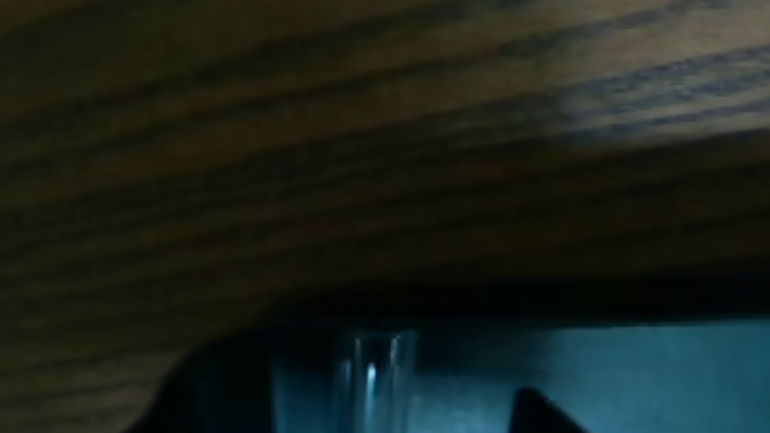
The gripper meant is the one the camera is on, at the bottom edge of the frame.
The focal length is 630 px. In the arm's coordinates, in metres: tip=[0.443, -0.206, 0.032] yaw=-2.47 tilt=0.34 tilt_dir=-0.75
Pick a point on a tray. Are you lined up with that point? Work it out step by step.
Tray: pixel (751, 412)
Where the gripper would land: (365, 337)
Error right in the picture ≈ 0.083 m
Error up in the picture ≈ -0.013 m
Picture right, in the arm's axes = (cos(yaw), sin(yaw)) = (cos(-2.47), sin(-2.47)) = (-0.783, -0.622)
Picture up, in the arm's axes = (-sin(yaw), cos(yaw)) = (0.622, -0.783)
Move = error right × picture right + error up × picture up = 0.083 × (-0.783, -0.622) + (-0.013) × (0.622, -0.783) = (-0.073, -0.041) m
Target = tip + move = (0.443, -0.206) + (-0.073, -0.041) = (0.370, -0.247) m
Distance to move = √((-0.073)² + (-0.041)²) = 0.084 m
Lined up (within 0.02 m)? 0.084 ≥ 0.02, so no
